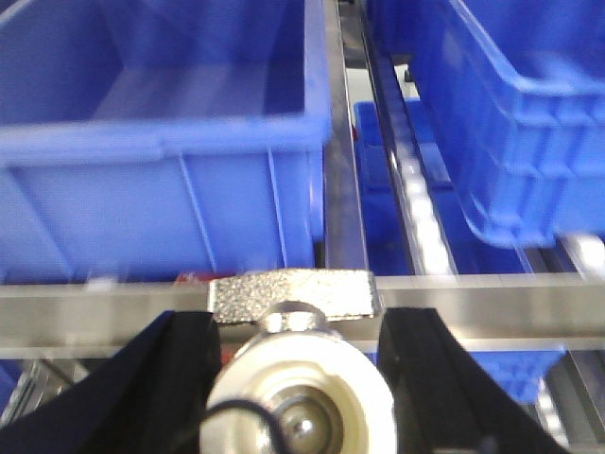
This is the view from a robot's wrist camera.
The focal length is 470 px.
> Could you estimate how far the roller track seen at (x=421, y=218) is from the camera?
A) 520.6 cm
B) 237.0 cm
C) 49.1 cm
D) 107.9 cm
C)
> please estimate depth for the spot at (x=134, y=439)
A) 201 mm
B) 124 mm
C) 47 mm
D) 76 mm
D)
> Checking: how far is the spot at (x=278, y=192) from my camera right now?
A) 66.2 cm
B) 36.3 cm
B)
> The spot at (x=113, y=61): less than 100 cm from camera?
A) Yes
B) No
A)
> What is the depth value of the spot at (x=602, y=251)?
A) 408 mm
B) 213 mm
A)
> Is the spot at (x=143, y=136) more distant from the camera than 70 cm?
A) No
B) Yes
A)
